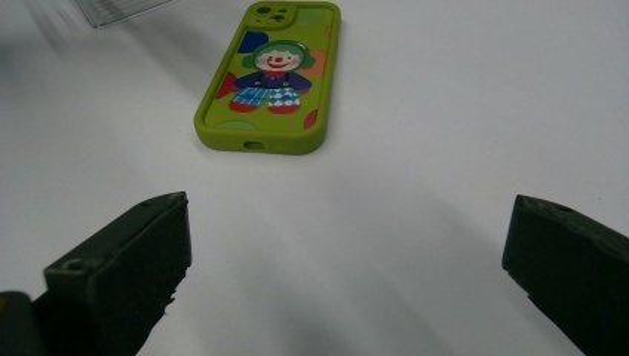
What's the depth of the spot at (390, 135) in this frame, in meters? The camera is separated from the spot at (390, 135) by 0.18 meters.
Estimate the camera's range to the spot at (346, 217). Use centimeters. The spot at (346, 217) lies at roughly 16 centimeters from the camera.
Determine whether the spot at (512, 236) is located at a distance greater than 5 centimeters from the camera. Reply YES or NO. YES
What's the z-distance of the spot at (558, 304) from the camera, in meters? Relative to the camera, the spot at (558, 304) sits at a depth of 0.07 meters.
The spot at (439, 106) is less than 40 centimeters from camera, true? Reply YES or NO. YES
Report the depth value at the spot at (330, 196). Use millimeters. The z-distance from the camera to the spot at (330, 196) is 163 millimeters.
